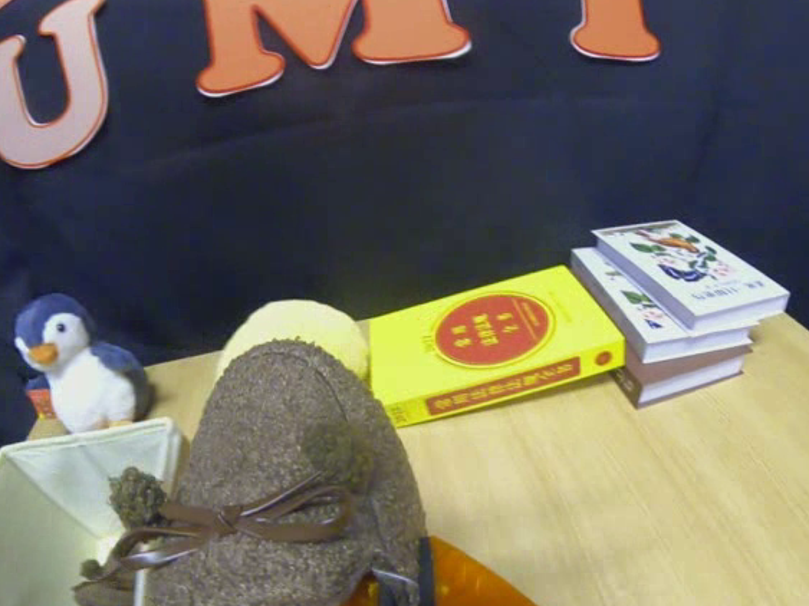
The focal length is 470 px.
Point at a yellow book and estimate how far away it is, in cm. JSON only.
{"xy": [495, 343], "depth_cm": 48.7}
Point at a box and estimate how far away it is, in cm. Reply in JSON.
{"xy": [42, 523], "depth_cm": 29.5}
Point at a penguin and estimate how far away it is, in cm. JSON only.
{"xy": [92, 372], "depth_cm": 46.7}
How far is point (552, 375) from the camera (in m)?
0.459
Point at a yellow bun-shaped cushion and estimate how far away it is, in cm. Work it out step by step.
Pixel: (290, 319)
Endpoints: (231, 337), (366, 341)
Apparent span = √((366 - 231)² + (341 - 337)²) = 135 px
True span ≈ 14.1 cm
Distance from the camera = focal length × true span / apparent span = 470 × 14.1 / 135 = 49.1 cm
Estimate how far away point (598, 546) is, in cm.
32.6
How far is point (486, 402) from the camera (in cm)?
46.9
